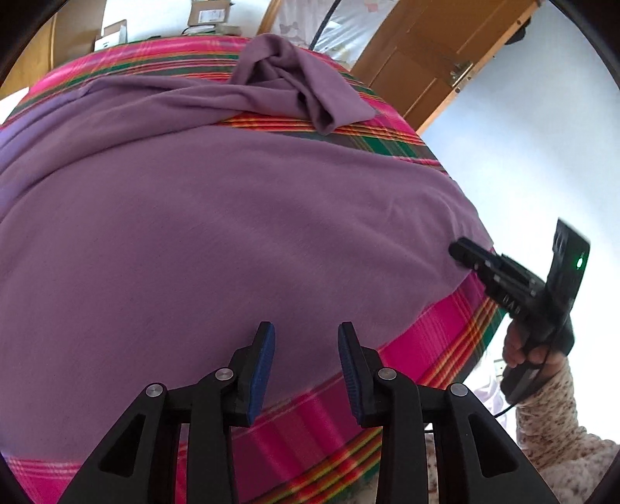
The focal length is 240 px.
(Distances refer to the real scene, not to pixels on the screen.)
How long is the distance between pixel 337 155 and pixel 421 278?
0.138 metres

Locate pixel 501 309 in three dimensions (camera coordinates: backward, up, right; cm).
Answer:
(-24.3, -5.7, 26.2)

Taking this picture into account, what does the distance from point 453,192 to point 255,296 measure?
0.335 meters

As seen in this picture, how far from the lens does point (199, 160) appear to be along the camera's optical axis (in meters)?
0.149

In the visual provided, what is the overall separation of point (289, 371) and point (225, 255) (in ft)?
0.241

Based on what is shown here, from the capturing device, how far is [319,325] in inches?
5.35

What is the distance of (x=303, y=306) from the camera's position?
0.137 meters

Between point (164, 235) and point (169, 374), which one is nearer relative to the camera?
point (169, 374)

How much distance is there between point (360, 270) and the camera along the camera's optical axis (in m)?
0.165

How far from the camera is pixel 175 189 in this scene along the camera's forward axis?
0.434 feet

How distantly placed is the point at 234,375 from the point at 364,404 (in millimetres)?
45

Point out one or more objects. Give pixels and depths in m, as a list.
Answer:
- purple garment (216, 232): 0.134 m

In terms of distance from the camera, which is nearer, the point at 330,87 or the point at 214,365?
the point at 214,365

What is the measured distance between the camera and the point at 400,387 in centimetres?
6.7

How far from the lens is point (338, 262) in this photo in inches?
6.30

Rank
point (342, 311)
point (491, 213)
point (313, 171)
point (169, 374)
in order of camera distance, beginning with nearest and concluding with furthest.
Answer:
point (169, 374) → point (342, 311) → point (313, 171) → point (491, 213)

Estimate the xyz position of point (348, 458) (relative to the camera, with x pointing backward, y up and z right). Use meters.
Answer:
(-0.107, -0.113, 0.024)

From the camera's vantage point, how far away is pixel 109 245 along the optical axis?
0.102m
